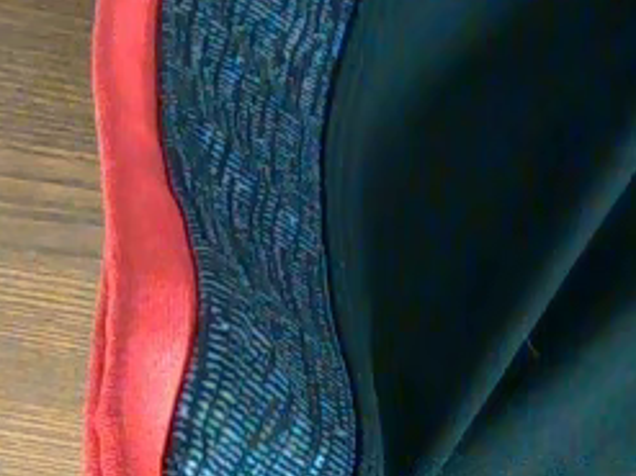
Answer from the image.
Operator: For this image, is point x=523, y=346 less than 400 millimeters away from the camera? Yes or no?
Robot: Yes
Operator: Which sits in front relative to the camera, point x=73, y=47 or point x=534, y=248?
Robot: Point x=73, y=47
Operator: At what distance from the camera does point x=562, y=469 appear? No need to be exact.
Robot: Roughly 289 millimeters
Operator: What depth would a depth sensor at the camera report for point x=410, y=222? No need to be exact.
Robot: Roughly 260 millimeters
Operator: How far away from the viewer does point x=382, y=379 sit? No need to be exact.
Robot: Roughly 262 millimeters
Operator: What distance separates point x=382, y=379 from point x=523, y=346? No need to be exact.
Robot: Roughly 46 millimeters
